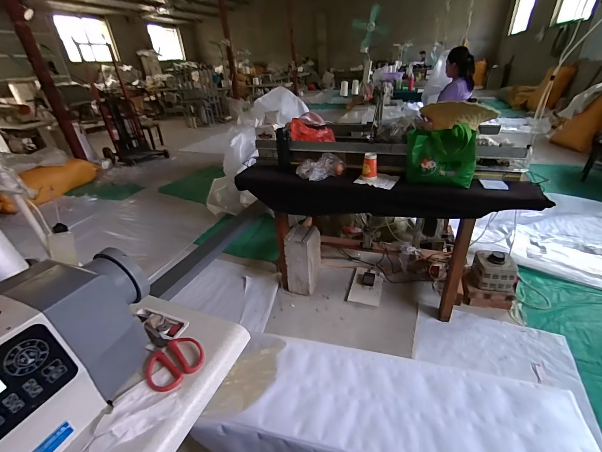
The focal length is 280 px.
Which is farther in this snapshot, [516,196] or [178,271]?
[178,271]

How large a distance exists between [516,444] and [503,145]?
1185 mm

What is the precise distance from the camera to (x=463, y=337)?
1408mm

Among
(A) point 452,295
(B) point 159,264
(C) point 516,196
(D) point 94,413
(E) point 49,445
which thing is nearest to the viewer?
(E) point 49,445

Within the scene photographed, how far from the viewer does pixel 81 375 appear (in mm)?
427

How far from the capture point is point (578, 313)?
1.51 m

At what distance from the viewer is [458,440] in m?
0.60

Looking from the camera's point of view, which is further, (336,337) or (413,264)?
(413,264)

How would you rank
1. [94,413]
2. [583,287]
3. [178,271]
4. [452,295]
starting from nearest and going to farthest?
[94,413] < [178,271] < [452,295] < [583,287]

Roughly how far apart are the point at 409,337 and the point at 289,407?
102.1 cm

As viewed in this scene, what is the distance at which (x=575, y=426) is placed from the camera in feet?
2.01

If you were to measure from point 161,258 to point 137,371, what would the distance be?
1.87 metres

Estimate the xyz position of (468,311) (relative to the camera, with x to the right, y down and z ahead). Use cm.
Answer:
(91.6, 47.0, 155.1)

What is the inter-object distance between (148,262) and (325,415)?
6.479 feet

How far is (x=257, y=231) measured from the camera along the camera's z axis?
249.9 centimetres

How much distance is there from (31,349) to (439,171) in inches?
49.64

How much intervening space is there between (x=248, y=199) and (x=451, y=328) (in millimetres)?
1985

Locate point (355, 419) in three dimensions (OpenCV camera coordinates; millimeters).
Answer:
(125, 446, 655)

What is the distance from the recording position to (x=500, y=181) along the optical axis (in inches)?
46.47

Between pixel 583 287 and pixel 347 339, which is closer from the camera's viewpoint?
pixel 347 339

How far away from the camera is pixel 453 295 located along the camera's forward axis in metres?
1.43

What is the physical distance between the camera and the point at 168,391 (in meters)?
0.50

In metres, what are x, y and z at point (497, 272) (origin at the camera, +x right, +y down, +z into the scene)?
(1.043, 0.246, 1.501)
